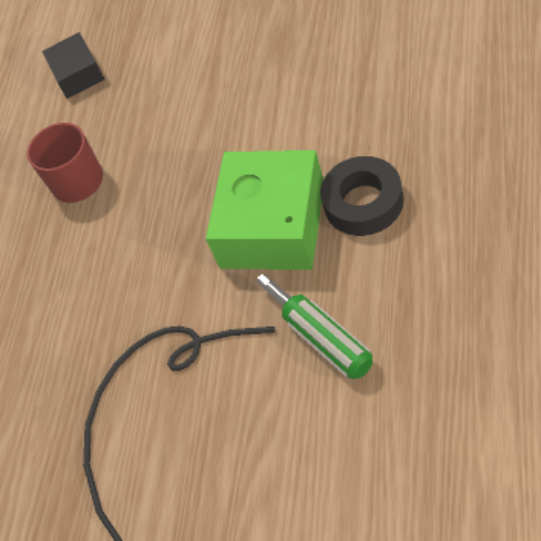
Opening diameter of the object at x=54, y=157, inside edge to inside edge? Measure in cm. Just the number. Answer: 4.6
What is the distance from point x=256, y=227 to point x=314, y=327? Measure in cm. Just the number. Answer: 8.7
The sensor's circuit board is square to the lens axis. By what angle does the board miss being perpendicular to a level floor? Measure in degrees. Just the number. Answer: 56
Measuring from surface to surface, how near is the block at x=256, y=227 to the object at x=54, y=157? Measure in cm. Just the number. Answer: 11.9
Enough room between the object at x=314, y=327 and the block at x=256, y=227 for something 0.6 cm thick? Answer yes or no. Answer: yes
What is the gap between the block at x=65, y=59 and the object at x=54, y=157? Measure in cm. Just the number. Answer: 7.5
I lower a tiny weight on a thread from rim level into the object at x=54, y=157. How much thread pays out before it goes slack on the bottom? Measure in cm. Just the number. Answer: 3.9
